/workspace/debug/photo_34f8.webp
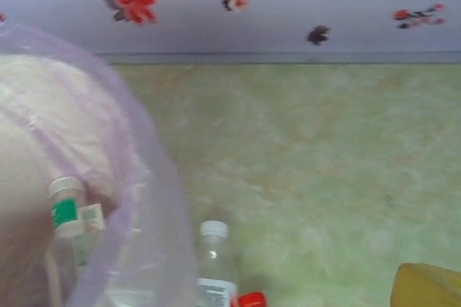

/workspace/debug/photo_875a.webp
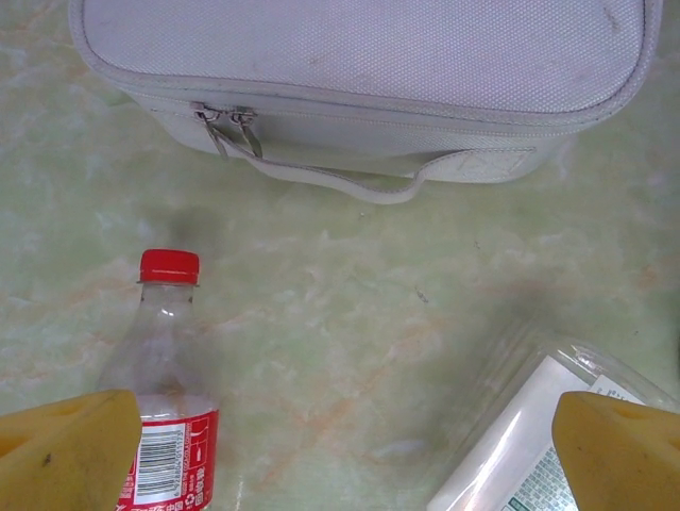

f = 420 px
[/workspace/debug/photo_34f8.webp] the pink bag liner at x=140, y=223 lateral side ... Left.
